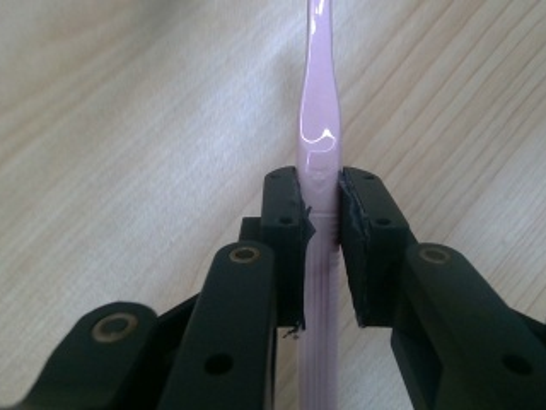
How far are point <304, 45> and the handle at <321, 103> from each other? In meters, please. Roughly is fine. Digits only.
0.07
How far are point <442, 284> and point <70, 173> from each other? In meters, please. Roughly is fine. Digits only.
0.15
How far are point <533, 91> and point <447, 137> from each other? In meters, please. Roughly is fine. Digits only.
0.05
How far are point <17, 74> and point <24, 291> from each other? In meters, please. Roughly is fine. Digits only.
0.09
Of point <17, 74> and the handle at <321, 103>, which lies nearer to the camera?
handle at <321, 103>
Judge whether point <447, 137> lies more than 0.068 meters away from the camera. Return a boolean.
True
